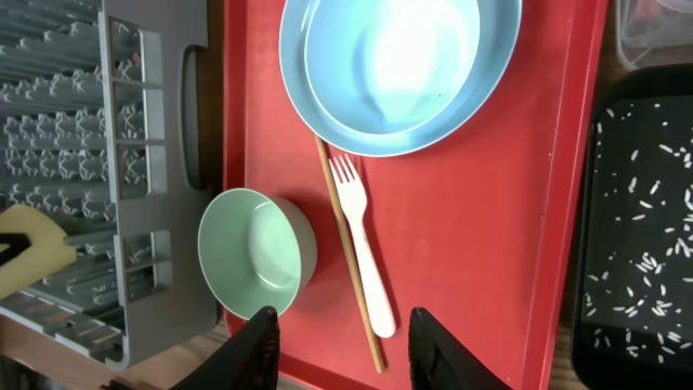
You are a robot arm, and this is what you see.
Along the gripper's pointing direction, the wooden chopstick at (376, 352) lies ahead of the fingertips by 15.0 centimeters.
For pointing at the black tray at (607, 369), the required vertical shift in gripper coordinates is down.
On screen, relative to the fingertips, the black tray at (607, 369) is lower.
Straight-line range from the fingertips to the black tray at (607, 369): 22.6 centimeters.
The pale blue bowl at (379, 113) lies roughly 21.2 centimeters from the fingertips.
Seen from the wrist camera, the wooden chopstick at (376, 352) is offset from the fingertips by 2.8 centimeters right.
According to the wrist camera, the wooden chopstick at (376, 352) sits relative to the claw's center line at 18.2 centimeters down.
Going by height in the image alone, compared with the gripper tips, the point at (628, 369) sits lower.
